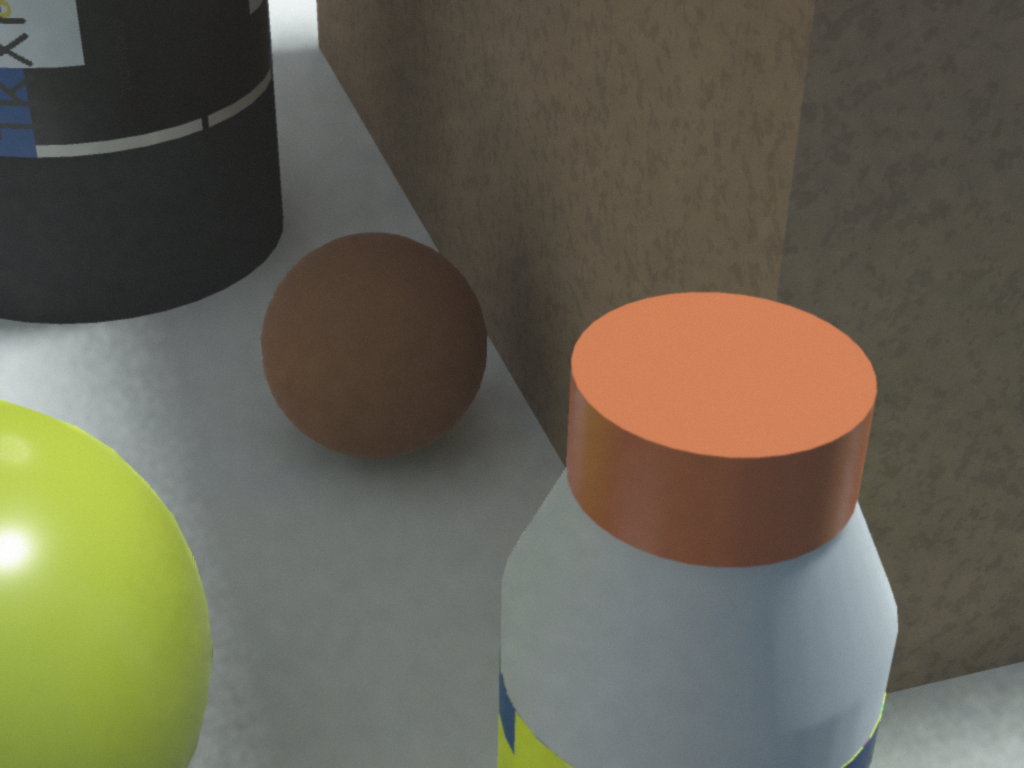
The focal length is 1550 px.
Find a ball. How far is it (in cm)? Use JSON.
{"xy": [374, 345], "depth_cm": 27.4}
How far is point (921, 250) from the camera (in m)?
0.203
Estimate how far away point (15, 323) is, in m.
0.340
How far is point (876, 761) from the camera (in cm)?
23.8
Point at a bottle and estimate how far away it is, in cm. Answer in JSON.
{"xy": [702, 552], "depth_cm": 14.8}
